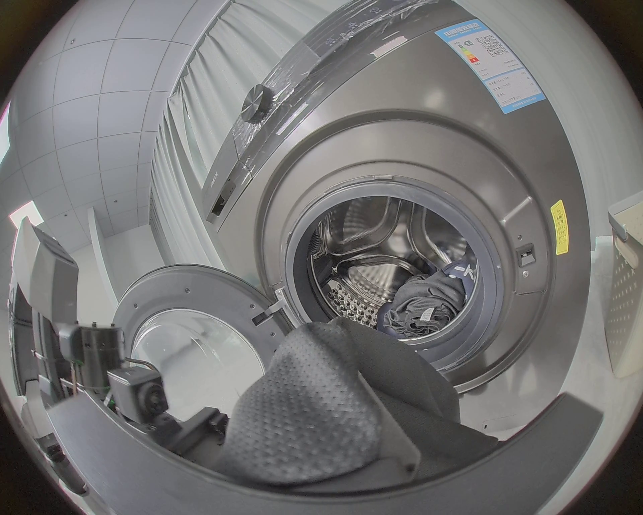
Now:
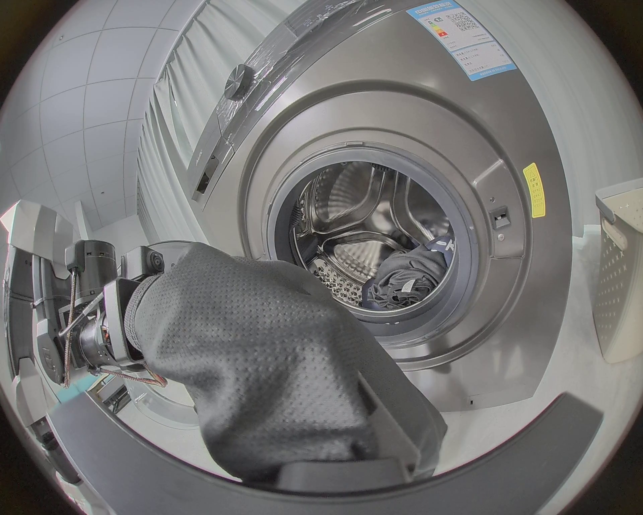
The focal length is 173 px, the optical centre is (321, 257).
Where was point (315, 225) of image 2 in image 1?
[330, 246]
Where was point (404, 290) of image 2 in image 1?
[423, 318]
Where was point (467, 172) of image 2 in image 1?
[496, 210]
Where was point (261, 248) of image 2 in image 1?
[278, 275]
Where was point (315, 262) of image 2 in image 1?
[330, 283]
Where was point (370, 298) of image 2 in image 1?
[386, 324]
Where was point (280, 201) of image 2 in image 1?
[301, 231]
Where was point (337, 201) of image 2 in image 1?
[351, 221]
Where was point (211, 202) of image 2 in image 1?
[227, 225]
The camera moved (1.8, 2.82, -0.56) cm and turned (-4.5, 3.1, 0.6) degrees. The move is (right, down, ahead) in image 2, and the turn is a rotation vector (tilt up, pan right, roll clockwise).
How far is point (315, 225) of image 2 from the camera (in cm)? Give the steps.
Same point in image 1: (330, 246)
Lens distortion: small
Corrected for the turn = (330, 246) rotated by (4.5, -3.1, -0.6) degrees = (320, 232)
Disparity in y = 232 - 225 = 7 px, too small to triangulate
Estimated depth ≈ 59.4 cm
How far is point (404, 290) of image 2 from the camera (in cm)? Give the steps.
Same point in image 1: (423, 318)
Lens distortion: too large to triangulate
Estimated depth ≈ 31.9 cm
